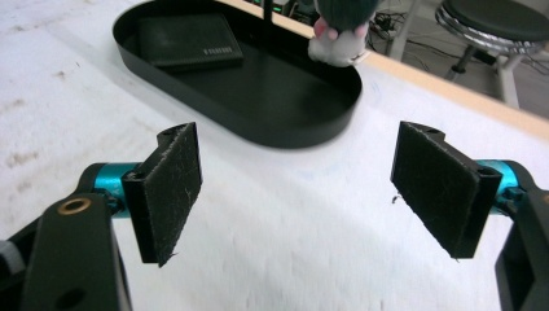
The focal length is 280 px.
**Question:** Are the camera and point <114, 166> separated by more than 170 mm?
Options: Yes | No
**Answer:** No

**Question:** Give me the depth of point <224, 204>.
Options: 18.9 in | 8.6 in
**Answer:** 8.6 in

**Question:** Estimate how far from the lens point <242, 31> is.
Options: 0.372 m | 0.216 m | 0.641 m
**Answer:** 0.372 m

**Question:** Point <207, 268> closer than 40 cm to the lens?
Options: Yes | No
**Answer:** Yes

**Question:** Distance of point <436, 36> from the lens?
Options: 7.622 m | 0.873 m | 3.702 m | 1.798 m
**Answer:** 1.798 m

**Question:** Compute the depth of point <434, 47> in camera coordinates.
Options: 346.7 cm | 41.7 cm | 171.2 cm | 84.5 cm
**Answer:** 171.2 cm

